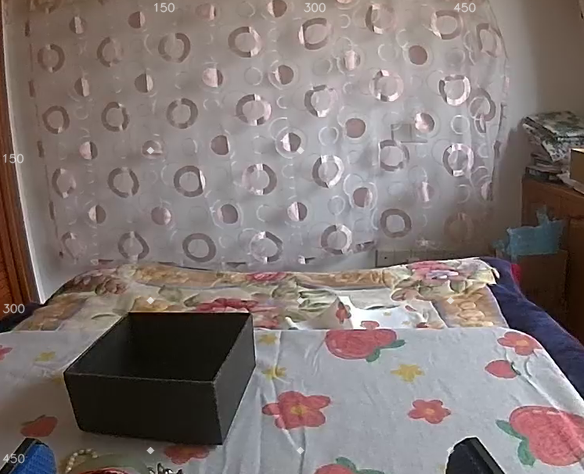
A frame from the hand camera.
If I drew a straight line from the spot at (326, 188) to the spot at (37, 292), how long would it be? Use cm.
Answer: 159 cm.
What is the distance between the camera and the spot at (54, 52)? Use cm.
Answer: 206 cm.
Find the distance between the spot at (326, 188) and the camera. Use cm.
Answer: 222 cm.
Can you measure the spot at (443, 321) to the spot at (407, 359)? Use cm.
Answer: 76 cm.
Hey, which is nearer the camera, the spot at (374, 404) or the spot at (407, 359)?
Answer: The spot at (374, 404).
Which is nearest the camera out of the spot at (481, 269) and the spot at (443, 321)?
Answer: The spot at (443, 321).
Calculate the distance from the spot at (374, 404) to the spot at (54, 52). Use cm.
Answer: 234 cm.
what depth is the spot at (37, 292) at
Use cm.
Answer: 230 cm.
